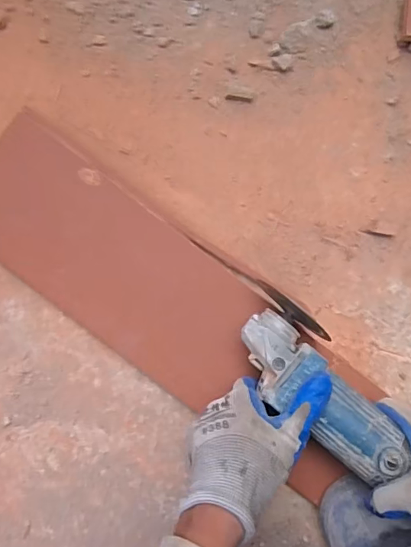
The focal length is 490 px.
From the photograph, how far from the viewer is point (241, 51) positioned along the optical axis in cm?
53.6

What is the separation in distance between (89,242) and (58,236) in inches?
1.24

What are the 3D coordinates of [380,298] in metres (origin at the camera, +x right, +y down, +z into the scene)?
(0.185, 0.027, 0.502)

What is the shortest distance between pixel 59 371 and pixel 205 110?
31.8 cm

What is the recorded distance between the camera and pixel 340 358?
1.616 ft

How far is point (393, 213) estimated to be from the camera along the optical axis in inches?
20.03

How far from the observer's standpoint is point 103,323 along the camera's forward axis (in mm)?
514

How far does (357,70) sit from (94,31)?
11.19 inches

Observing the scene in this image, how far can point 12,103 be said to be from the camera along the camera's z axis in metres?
0.556

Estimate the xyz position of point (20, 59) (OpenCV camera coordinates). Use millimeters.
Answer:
(-197, -229, 560)

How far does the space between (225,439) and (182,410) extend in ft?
0.391

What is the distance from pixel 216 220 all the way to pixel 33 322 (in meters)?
0.220

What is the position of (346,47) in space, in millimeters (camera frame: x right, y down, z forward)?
(155, -244, 537)

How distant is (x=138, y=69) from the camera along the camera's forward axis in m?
0.541

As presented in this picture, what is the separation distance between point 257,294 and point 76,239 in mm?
193

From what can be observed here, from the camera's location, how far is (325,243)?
1.685ft

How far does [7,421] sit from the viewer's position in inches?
20.25

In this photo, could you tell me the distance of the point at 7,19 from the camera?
55.1 centimetres
